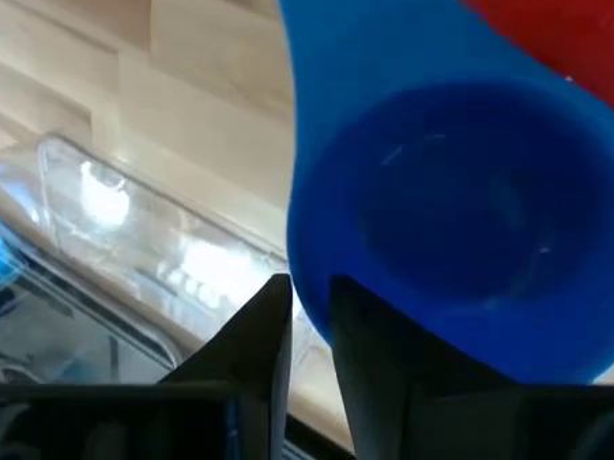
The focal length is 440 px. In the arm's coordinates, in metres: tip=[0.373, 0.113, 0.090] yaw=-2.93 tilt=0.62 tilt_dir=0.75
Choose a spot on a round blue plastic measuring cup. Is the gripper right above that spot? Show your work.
Round blue plastic measuring cup: at (475, 229)
Spot straight below the gripper: (367, 224)
Offset right in the image ≈ 0.029 m
Offset up in the image ≈ 0.000 m
Image right, in the arm's axes = (cos(yaw), sin(yaw)) = (cos(-2.93), sin(-2.93)) = (-0.978, -0.210)
Image up, in the arm's axes = (-sin(yaw), cos(yaw)) = (0.210, -0.978)
Move = offset right × image right + offset up × image up = 0.029 × (-0.978, -0.210) + 0.000 × (0.210, -0.978) = (-0.028, -0.006) m
Target = tip + move = (0.373, 0.113) + (-0.028, -0.006) = (0.345, 0.107) m
Distance to move = √((-0.028)² + (-0.006)²) = 0.029 m
Lined up (within 0.02 m)? 0.029 ≥ 0.02, so no
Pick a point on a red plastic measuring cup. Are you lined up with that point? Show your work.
Red plastic measuring cup: at (577, 31)
Spot straight below the gripper: (367, 224)
Offset right in the image ≈ 0.037 m
Offset up in the image ≈ 0.046 m
Image right, in the arm's axes = (cos(yaw), sin(yaw)) = (cos(-2.93), sin(-2.93)) = (-0.978, -0.210)
Image up, in the arm's axes = (-sin(yaw), cos(yaw)) = (0.210, -0.978)
Move = offset right × image right + offset up × image up = 0.037 × (-0.978, -0.210) + 0.046 × (0.210, -0.978) = (-0.027, -0.053) m
Target = tip + move = (0.373, 0.113) + (-0.027, -0.053) = (0.346, 0.060) m
Distance to move = √((-0.027)² + (-0.053)²) = 0.059 m
Lined up (within 0.02 m)? 0.059 ≥ 0.02, so no
